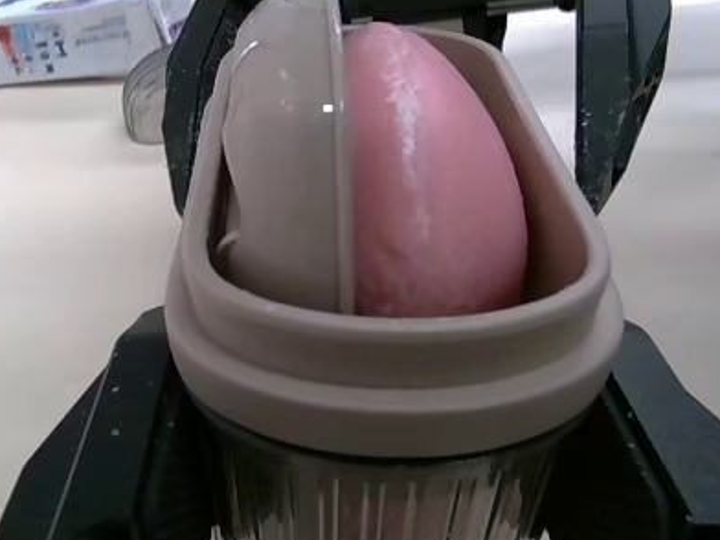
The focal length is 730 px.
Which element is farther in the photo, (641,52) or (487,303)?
(641,52)

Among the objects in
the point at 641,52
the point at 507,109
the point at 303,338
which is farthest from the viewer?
the point at 641,52

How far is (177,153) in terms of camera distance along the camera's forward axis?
0.478 ft

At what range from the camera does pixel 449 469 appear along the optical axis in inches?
2.42

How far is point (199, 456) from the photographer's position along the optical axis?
7.3cm

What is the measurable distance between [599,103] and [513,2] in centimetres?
5.4

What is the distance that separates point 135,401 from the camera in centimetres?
6.5

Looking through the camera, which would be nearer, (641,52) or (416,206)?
(416,206)

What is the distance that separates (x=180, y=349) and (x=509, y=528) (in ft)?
0.124

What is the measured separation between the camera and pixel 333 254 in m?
0.062

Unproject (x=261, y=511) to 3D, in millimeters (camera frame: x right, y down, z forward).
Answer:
(-10, 24, 70)

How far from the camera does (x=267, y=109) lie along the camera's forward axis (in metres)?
0.063

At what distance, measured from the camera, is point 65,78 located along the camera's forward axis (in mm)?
360

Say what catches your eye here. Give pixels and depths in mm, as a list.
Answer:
- soap case [382, 386]: 58 mm

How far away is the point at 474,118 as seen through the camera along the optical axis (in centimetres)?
7.1

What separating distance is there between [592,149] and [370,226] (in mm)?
66

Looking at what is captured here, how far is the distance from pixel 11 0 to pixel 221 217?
370mm

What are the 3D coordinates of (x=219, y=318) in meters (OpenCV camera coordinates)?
(-0.012, 0.004, 0.059)
